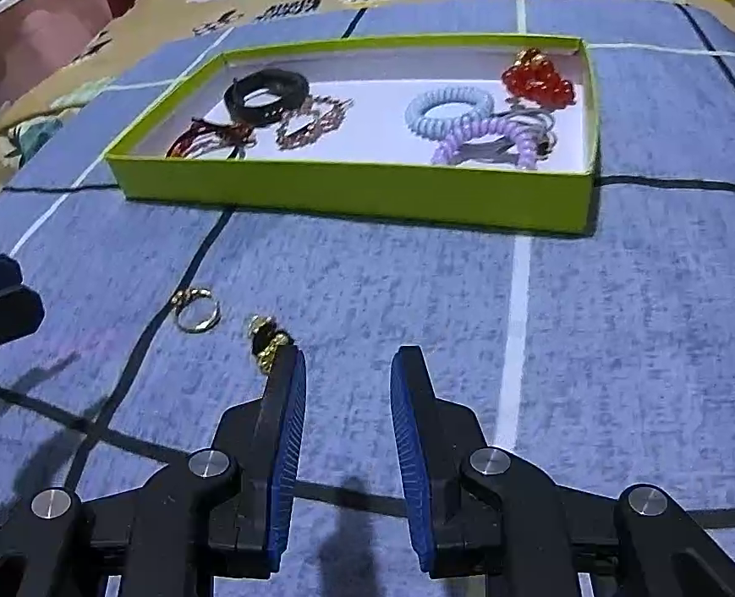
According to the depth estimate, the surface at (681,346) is 170 millimeters from the camera.
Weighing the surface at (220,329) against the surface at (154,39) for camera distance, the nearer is the surface at (220,329).
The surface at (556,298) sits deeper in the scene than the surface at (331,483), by 33 millimeters.
